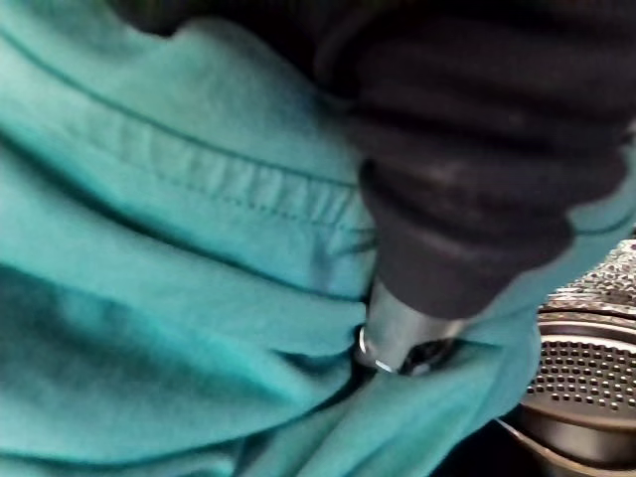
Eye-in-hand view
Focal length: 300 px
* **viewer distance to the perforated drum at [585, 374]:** 500 mm
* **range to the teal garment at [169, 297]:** 72 mm
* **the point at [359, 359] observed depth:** 89 mm
